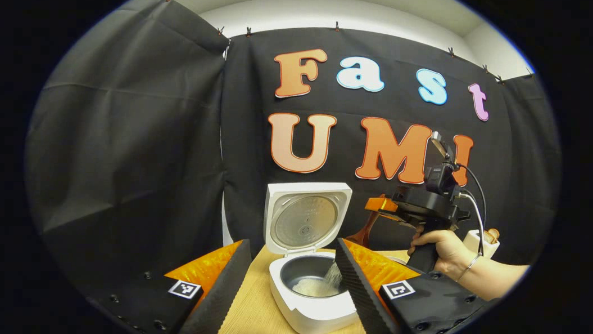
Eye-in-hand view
relative depth point (x=336, y=116) wrt the rice cooker near (x=312, y=297) (cm) = 43.8
depth of point (x=349, y=41) (cm) = 67.6
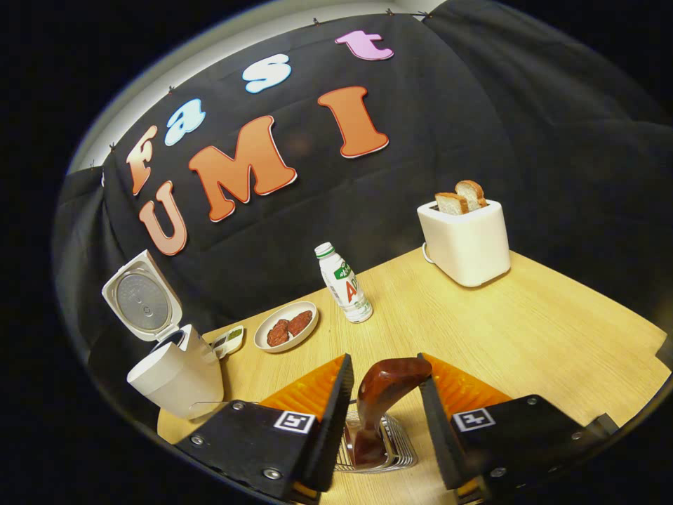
relative depth the small dish near (x=229, y=340) wrt the wooden table near (x=527, y=329) (cm) = 40.7
depth of the small bottle near (x=344, y=282) (cm) = 39.7
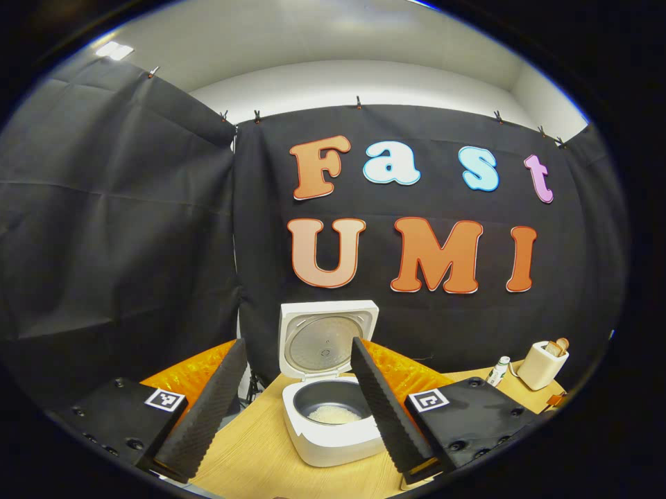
relative depth point (x=218, y=165) wrt point (x=385, y=385) (cm) = 75.4
depth of point (x=133, y=305) (cm) = 43.1
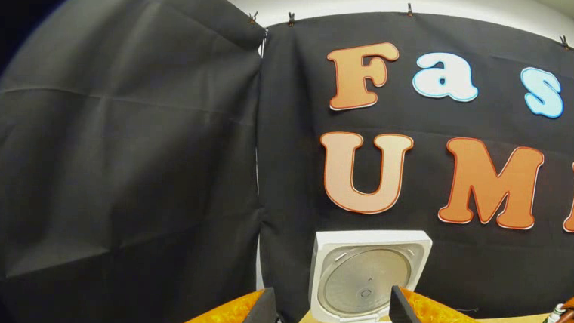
depth of point (x=517, y=273) (cm) = 43.1
